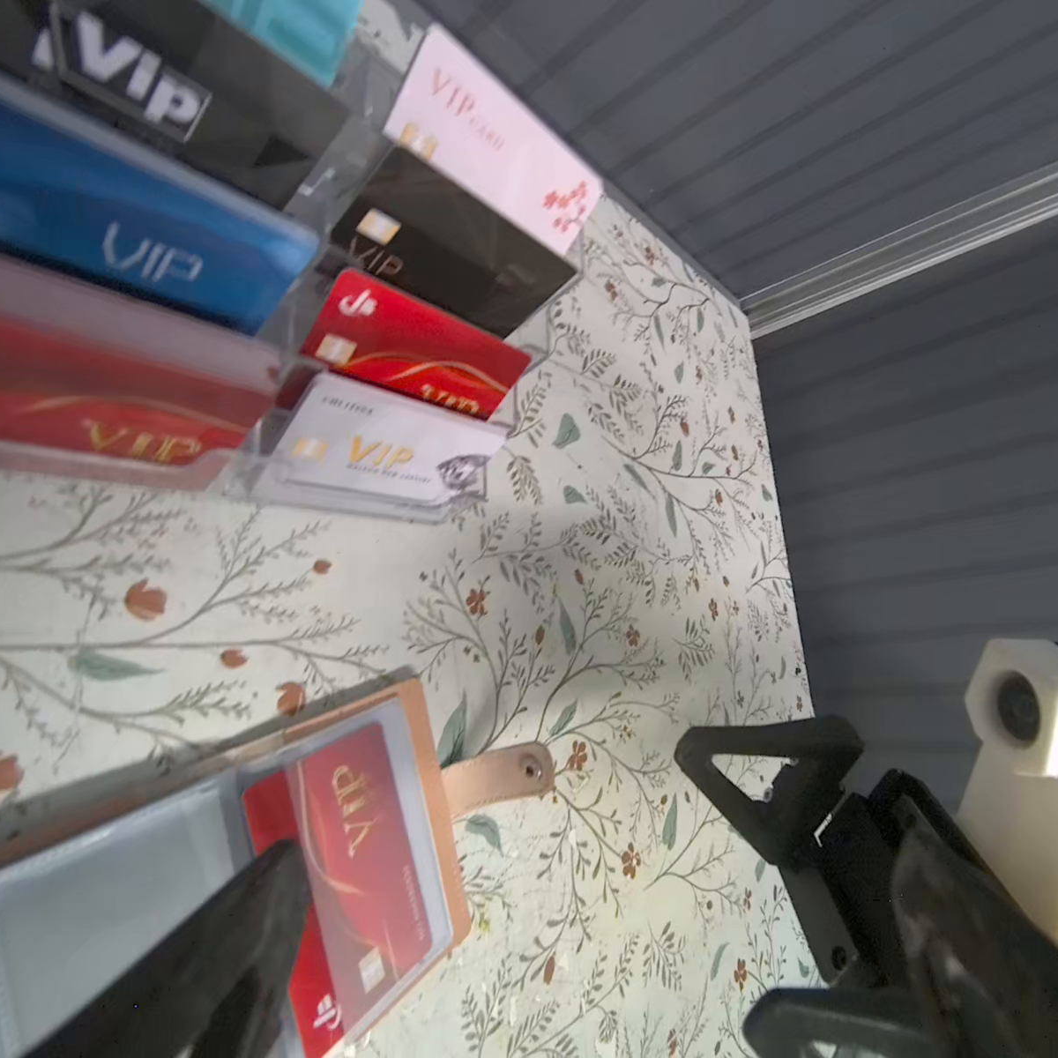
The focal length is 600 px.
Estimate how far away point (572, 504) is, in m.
0.375
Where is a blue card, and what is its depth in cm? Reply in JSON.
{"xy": [26, 210], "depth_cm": 13.6}
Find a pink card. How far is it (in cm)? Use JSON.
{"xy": [484, 129], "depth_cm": 19.8}
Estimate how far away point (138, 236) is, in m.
0.150
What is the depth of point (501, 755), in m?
0.264
